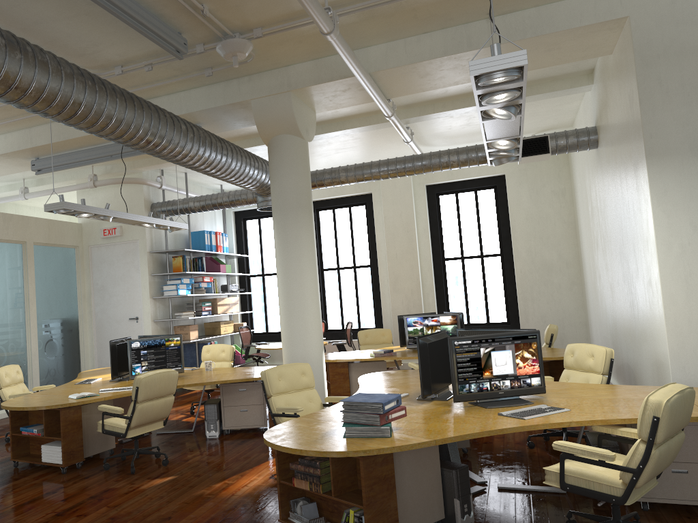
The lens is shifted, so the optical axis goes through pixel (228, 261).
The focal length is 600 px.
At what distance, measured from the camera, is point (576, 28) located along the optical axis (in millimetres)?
5939

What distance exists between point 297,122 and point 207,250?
237 inches

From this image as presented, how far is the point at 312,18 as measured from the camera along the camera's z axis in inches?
201

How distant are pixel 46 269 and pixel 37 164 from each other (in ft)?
8.88

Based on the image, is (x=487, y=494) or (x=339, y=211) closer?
(x=487, y=494)

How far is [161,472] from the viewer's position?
617 centimetres

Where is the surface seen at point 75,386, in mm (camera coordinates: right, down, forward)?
(-1959, 1603, 7745)

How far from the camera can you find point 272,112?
7340 millimetres

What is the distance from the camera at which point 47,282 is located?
37.7 feet

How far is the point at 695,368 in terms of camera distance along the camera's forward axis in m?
5.43

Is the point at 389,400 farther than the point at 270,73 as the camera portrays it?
No

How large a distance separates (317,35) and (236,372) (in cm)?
434

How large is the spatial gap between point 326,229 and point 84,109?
16.0m

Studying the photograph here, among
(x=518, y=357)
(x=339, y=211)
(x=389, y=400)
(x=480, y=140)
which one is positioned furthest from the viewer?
(x=339, y=211)

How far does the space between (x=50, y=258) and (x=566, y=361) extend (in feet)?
28.9

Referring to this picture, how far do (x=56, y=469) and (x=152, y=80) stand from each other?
4.63m

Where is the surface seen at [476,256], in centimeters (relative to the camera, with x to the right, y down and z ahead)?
(532, -11, 1294)

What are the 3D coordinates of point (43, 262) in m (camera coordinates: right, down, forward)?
(-3.49, 0.02, 11.46)

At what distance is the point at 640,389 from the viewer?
4.97m

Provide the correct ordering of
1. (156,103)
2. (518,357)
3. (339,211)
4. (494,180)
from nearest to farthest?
1. (518,357)
2. (156,103)
3. (494,180)
4. (339,211)

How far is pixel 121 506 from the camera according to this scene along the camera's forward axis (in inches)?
204

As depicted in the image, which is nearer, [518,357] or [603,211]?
[518,357]

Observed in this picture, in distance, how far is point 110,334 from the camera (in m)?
12.1
